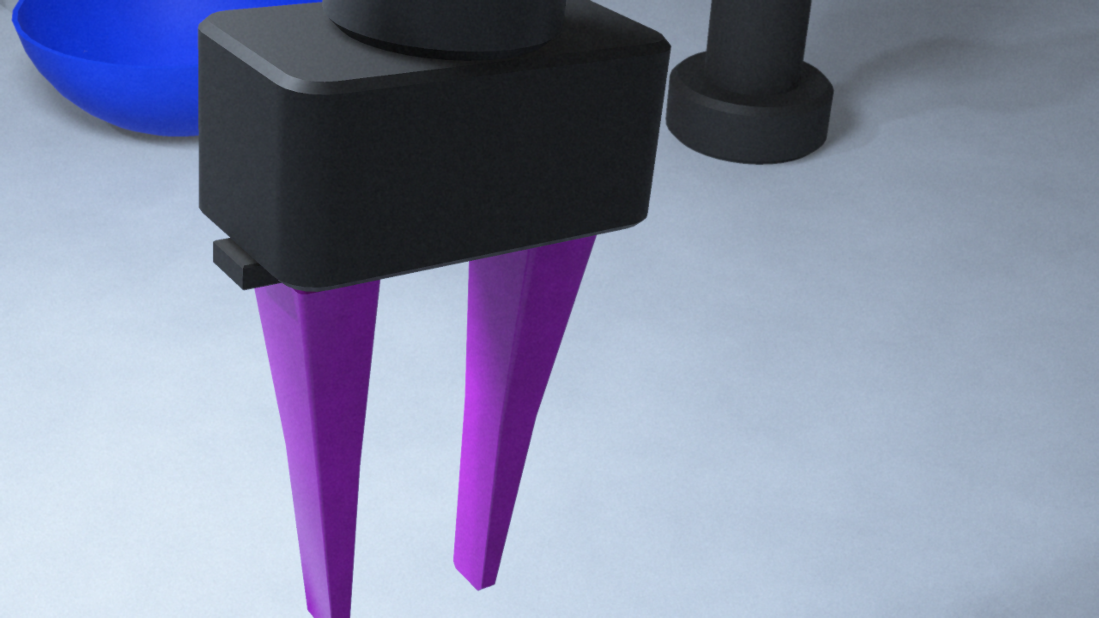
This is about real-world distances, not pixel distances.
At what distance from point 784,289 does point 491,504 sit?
361 millimetres

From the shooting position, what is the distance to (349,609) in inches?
15.21

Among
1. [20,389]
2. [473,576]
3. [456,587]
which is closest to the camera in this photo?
[473,576]

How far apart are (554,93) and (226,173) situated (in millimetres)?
73

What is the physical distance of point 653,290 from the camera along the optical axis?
0.725 m

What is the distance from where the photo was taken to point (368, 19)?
0.313 metres

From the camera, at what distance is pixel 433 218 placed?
0.323 metres

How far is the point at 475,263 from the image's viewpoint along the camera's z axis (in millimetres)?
383

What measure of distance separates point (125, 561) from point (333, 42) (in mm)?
290

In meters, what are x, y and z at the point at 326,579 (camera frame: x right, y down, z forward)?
(-0.056, 0.068, 0.377)

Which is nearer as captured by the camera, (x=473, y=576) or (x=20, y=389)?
(x=473, y=576)

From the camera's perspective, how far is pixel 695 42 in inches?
39.54

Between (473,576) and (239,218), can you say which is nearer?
(239,218)

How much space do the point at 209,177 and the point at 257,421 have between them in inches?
11.80

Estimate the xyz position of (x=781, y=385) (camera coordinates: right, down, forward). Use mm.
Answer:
(101, 34, 660)

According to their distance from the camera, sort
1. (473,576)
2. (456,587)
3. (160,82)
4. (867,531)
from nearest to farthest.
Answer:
(473,576) → (456,587) → (867,531) → (160,82)

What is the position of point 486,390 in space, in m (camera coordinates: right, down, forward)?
(-0.016, 0.021, 0.391)

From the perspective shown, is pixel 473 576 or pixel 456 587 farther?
pixel 456 587

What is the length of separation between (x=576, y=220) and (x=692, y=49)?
2.194 ft

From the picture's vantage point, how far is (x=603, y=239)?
2.513 ft

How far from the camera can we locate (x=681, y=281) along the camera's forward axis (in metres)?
0.733

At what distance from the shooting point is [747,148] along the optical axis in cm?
84.0

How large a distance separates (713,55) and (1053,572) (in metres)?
0.386
